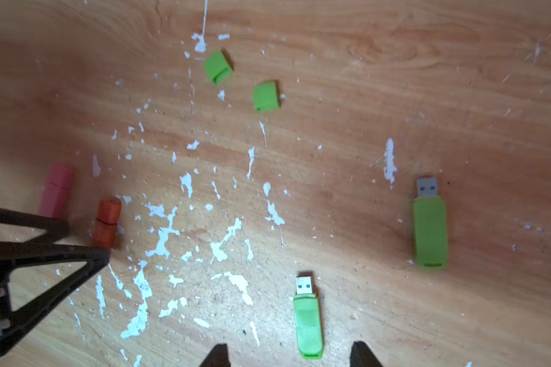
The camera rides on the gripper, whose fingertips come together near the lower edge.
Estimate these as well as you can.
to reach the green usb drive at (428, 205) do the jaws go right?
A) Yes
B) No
A
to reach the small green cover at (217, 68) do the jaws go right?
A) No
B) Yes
A
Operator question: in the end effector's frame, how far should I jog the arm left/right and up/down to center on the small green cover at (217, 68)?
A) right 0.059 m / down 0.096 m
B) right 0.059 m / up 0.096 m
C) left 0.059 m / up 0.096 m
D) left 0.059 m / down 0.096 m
C
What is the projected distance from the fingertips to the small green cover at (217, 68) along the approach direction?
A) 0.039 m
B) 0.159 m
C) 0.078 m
B
